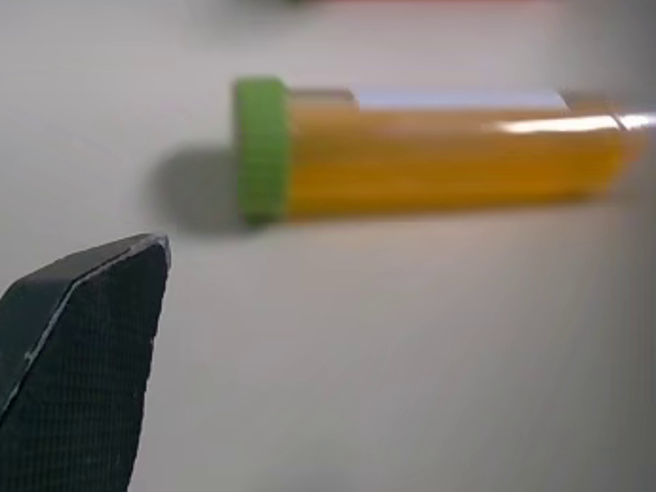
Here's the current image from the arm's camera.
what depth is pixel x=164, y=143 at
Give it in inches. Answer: Around 8.1 in.
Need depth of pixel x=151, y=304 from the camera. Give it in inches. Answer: Around 3.7 in.
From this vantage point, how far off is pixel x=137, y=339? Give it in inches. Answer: Around 3.6 in.
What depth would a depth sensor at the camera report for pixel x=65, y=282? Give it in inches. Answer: Around 3.0 in.
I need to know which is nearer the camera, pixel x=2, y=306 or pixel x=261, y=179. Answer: Pixel x=2, y=306.
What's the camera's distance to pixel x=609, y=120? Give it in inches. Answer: Around 7.6 in.
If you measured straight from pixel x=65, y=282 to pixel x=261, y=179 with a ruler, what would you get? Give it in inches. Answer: Around 4.0 in.
